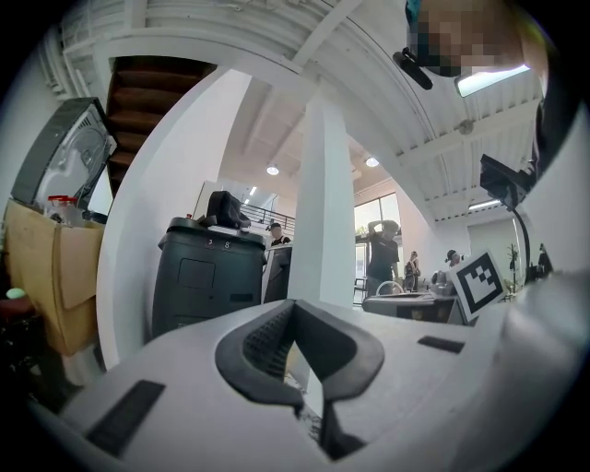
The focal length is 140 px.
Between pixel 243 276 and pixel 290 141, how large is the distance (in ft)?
18.226

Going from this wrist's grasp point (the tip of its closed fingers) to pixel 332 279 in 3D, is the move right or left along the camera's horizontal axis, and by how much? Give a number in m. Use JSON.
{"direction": "right", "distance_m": 0.138}

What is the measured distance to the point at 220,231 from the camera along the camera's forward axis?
0.553 meters

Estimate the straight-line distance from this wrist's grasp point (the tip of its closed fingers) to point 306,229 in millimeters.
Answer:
529

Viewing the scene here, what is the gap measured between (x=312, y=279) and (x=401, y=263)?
17.305 ft

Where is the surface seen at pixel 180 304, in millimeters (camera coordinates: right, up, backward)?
(-487, -301, -460)

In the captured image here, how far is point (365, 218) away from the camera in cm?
605.3

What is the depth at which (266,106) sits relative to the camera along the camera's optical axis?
3.473 metres

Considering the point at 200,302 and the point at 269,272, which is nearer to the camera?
the point at 200,302

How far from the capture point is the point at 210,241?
0.577 metres

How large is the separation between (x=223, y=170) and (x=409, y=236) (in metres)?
7.581

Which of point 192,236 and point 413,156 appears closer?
point 192,236

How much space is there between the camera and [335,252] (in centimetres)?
53.6

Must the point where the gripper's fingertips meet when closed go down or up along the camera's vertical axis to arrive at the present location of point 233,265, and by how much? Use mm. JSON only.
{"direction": "down", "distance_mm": 92}

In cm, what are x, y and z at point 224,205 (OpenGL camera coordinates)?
(-35.8, 15.1, -66.4)

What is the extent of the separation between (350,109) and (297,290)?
5.609 ft

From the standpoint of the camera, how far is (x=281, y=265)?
987 millimetres

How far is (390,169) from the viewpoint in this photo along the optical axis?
168.3cm

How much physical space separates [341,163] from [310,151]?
0.211 m

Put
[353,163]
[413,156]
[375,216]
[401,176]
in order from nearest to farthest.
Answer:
[413,156] → [401,176] → [353,163] → [375,216]

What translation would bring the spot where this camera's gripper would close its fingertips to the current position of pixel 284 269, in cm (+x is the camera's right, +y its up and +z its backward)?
(-7.7, -19.6, -85.4)

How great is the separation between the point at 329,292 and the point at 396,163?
7.310 ft

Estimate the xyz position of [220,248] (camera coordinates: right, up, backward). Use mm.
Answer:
(-339, -65, -599)

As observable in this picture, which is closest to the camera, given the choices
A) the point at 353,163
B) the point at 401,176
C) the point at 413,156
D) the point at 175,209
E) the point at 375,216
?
the point at 175,209

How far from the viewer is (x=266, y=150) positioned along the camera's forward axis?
516.2 cm

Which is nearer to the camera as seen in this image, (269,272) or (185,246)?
(185,246)

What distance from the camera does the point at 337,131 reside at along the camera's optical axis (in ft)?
2.392
